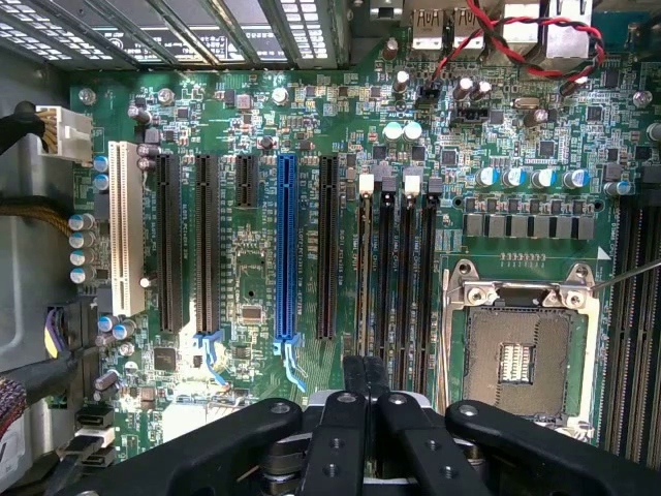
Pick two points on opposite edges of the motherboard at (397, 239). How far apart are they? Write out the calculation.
True size ≈ 26.9 cm
Opposite edges: (77, 250), (620, 232)
Size in pixels = √((620 − 77)² + (250 − 232)²) = 543 px
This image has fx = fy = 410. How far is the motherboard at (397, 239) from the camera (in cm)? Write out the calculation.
Depth = focal length × true size ÷ size in pixels = 410 × 26.9 ÷ 543 = 20.3 cm
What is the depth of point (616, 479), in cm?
7.5
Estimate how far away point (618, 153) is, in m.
0.19
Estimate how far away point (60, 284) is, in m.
0.21
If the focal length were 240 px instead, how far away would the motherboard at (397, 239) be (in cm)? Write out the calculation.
Depth = focal length × true size ÷ size in pixels = 240 × 26.9 ÷ 543 = 11.9 cm
